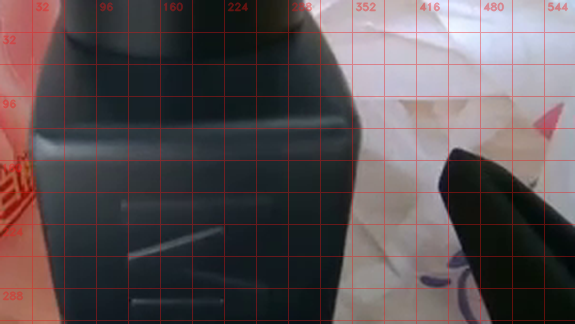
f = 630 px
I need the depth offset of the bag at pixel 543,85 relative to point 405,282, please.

Around 29 millimetres.

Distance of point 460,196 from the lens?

Around 129 millimetres.

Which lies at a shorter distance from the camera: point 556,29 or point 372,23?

Point 556,29.

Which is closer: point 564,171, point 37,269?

Point 37,269.

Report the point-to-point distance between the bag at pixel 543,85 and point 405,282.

Around 77 millimetres.

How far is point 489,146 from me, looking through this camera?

Around 218 millimetres.

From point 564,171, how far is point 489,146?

Around 43 millimetres.

